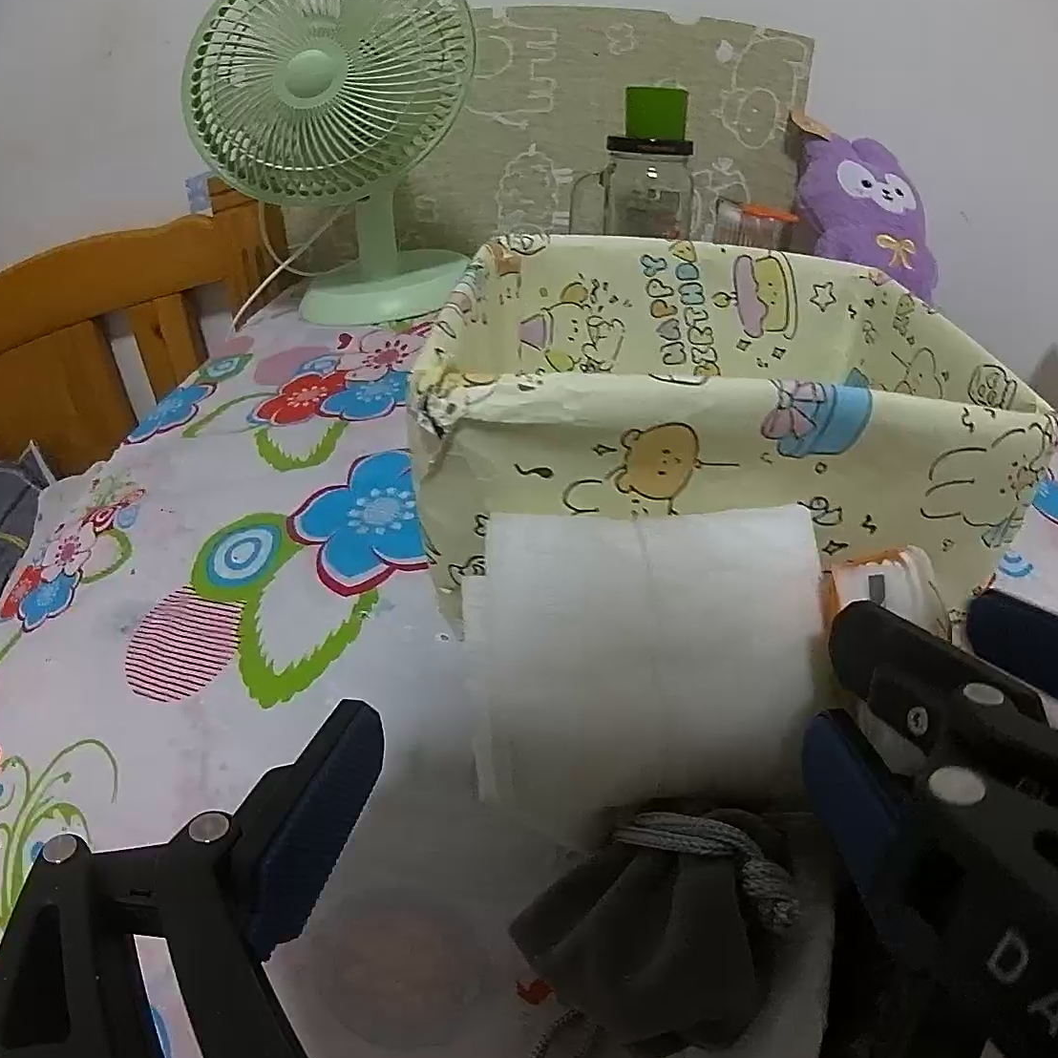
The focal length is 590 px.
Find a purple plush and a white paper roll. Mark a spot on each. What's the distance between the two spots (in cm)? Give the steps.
Purple plush: at (872, 205), depth ≈ 43.6 cm
White paper roll: at (643, 635), depth ≈ 12.4 cm
Gap across the image ≈ 42.2 cm
Depth gap = 43.6 - 12.4 = 31.2 cm
Total distance = sqrt(gap across the image^2 + depth gap^2) = sqrt(42.2^2 + 31.2^2) = 52.5 cm
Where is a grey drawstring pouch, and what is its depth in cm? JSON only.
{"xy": [662, 921], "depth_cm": 9.5}
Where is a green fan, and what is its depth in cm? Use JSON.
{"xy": [327, 91], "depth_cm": 26.5}
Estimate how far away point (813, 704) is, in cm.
12.0
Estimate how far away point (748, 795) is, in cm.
11.9
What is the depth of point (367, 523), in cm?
24.1
